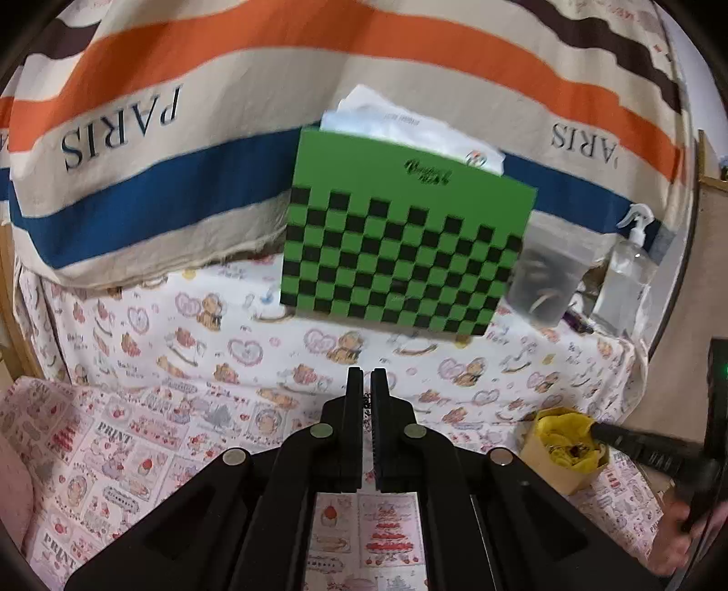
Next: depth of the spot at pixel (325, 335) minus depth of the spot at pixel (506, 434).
-5.6 cm
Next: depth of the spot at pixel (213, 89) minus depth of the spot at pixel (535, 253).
-12.1 cm
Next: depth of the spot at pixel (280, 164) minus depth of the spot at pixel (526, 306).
-6.6 cm
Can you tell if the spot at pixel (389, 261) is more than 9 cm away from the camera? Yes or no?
yes
